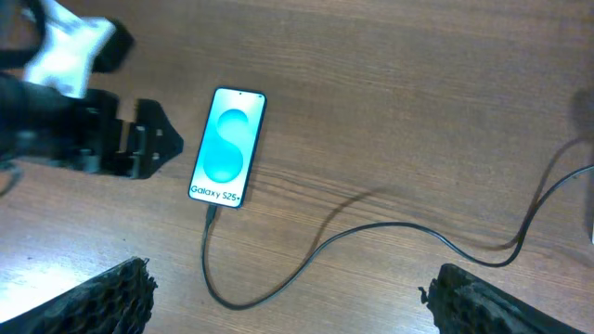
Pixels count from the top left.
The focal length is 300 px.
does the spot at (51,203) exceed 900 mm in distance from the camera
Write 1 for yes and 0 for no. Answer: 0
Which is closer to where the photo was taken from, the spot at (515,152) or the spot at (143,303)? Answer: the spot at (143,303)
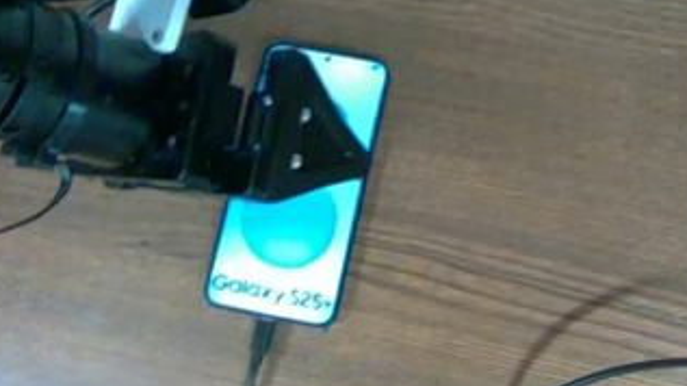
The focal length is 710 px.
does the spot at (330,252) exceed 250 mm in distance from the camera
Write 1 for yes and 0 for no. Answer: 1
Which is closer to where the photo was taken from, the spot at (295,53) or the spot at (586,157)? Answer: the spot at (295,53)
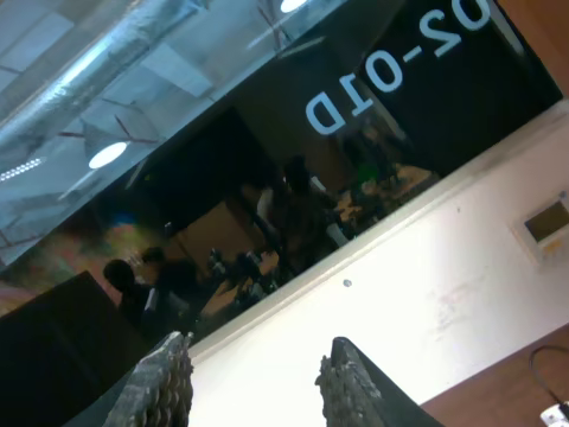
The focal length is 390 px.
does the spot at (456,390) exceed 700 mm in distance from the camera
Write 1 for yes and 0 for no. Answer: 1
Which is closer to where the photo was taken from, the spot at (478,322) or the spot at (45,218)? Answer: the spot at (478,322)
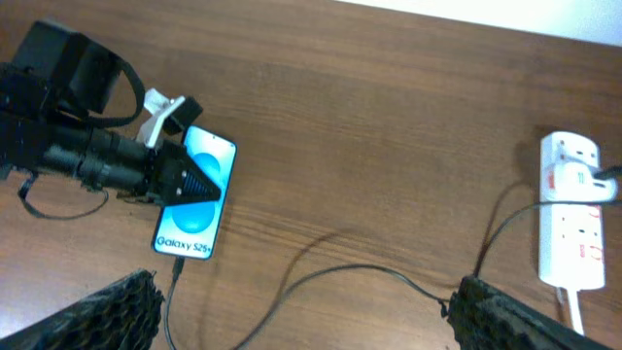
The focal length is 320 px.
does the spot at (23,297) exceed 700 mm in distance from the camera
Write 1 for yes and 0 for no. Answer: 0
Which is closer to where the photo was taken from, the spot at (504,122) or the spot at (560,181)? Answer: the spot at (560,181)
